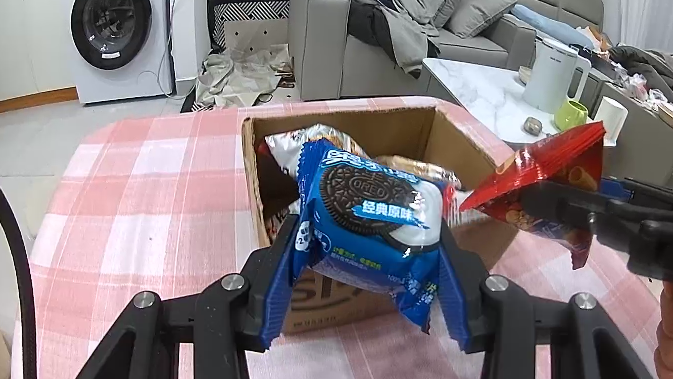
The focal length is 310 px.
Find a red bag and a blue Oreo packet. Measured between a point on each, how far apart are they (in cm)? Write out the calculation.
Red bag: pixel (493, 198), depth: about 14.5 cm
Blue Oreo packet: pixel (369, 230), depth: about 9.9 cm
Difference in the image plane: about 6.3 cm
Depth difference = 14.5 - 9.9 = 4.6 cm
Total distance = sqrt(difference in the image plane^2 + depth difference^2) = sqrt(6.3^2 + 4.6^2) = 7.8 cm
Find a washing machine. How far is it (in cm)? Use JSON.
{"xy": [111, 58], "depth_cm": 135.0}
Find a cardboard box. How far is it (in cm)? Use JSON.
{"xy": [423, 134], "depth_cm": 40.5}
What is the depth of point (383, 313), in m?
0.282
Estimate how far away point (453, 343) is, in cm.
26.0
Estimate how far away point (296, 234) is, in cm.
10.2
